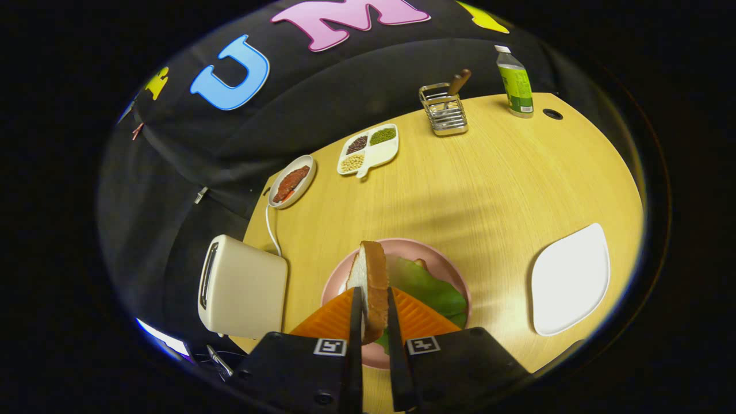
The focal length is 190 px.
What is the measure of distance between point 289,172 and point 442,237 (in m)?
0.573

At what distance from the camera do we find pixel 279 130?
0.556 m

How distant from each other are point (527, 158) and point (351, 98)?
498 mm

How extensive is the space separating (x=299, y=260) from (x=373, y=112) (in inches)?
20.53

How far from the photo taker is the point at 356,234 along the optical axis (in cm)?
32.0

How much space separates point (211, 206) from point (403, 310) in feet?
3.625

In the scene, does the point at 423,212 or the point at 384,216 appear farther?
the point at 384,216

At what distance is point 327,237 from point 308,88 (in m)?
0.501

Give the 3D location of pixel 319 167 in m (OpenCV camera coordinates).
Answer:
(-0.161, -0.163, 0.533)

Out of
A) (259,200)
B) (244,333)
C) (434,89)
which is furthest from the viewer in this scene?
(259,200)

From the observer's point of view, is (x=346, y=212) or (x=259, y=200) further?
(x=259, y=200)

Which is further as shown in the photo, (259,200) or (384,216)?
(259,200)

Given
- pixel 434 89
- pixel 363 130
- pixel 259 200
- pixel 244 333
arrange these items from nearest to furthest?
pixel 244 333 → pixel 434 89 → pixel 363 130 → pixel 259 200

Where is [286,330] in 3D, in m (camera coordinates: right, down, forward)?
(-0.166, 0.254, 0.266)

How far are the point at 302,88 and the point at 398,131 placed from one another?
339mm

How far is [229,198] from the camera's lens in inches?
31.87

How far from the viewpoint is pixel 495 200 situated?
227 millimetres

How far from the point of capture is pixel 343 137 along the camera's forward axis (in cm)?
60.2

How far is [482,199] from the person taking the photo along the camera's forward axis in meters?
0.239

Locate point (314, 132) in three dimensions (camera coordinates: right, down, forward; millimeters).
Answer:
(-203, -327, 577)

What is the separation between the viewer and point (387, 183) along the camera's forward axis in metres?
0.352

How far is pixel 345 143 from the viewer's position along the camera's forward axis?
1.601 feet

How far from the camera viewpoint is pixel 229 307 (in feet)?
0.654
